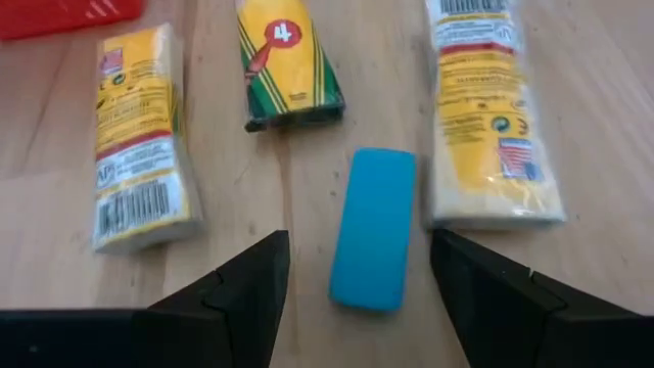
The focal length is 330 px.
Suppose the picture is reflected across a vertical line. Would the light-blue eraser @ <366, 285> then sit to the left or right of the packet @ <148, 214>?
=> Left.
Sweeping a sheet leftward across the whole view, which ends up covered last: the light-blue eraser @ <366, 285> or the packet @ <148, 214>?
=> The packet.
